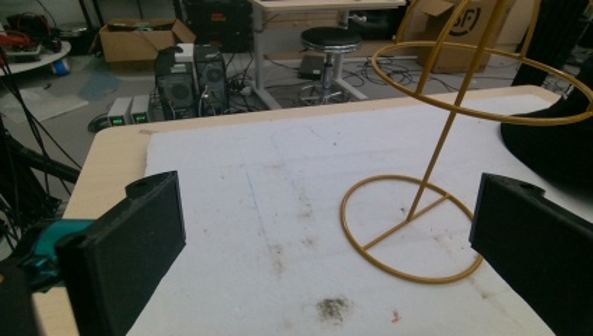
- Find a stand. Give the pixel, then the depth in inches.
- (432, 164), 11.6 inches
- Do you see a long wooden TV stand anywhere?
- No
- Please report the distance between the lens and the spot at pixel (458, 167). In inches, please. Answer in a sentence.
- The camera is 17.3 inches from the spot at pixel (458, 167).
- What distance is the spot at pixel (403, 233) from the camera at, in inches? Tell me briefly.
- Somewhere near 13.3 inches.
